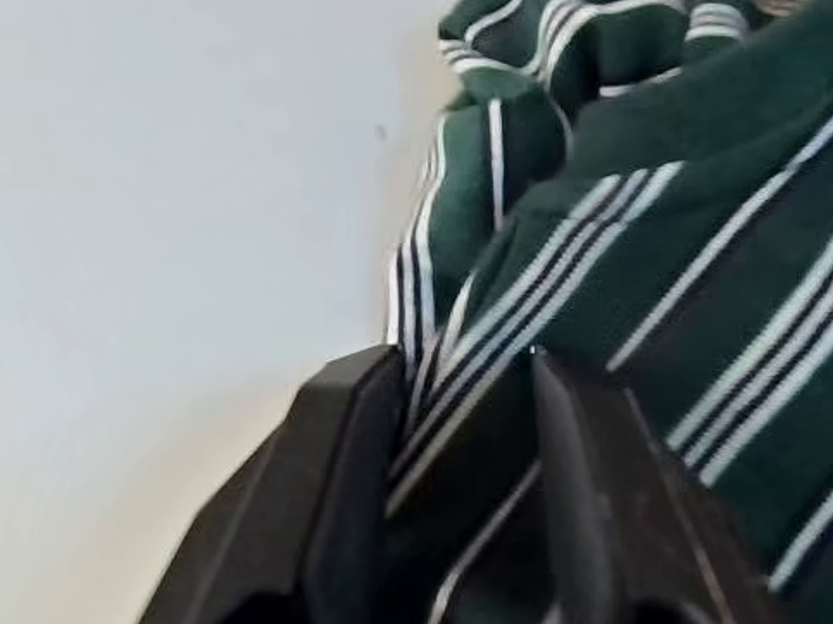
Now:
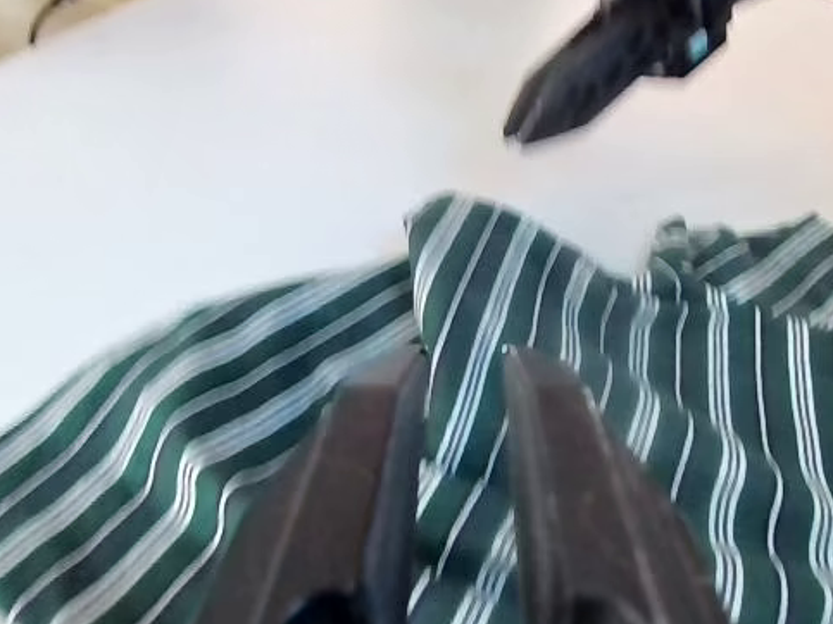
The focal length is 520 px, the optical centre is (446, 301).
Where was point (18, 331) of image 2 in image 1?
out of view
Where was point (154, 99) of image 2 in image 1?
out of view
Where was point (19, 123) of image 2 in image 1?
out of view
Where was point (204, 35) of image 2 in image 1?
out of view
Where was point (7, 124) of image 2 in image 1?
out of view
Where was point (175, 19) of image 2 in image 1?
out of view
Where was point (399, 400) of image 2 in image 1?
on the gripper
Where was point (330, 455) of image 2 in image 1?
on the gripper
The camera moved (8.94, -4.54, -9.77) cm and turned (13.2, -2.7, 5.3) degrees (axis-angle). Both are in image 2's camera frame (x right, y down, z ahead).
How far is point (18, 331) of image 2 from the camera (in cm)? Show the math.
In image 1: out of view, so can't triangulate
Depth ≈ 24.7 cm
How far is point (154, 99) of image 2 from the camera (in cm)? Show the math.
In image 1: out of view, so can't triangulate
Depth ≈ 36.9 cm
